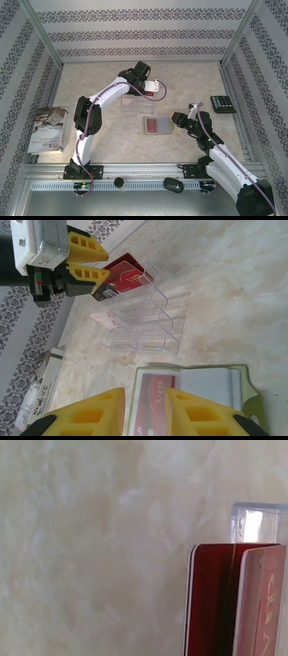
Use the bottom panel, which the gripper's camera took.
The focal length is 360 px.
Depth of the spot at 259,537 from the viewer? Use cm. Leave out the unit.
20.0

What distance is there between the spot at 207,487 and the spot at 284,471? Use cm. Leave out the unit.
4.6

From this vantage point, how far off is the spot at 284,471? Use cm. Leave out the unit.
19.1

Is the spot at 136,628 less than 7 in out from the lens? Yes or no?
No

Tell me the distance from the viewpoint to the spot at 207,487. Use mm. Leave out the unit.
217

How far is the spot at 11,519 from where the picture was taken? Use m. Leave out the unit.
0.315

